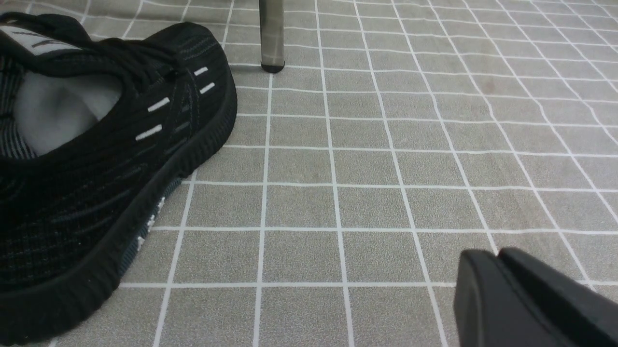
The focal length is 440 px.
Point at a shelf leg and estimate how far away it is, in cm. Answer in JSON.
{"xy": [272, 33], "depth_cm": 37.6}
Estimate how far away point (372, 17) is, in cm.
49.4
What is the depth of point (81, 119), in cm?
23.7
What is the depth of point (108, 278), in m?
0.221
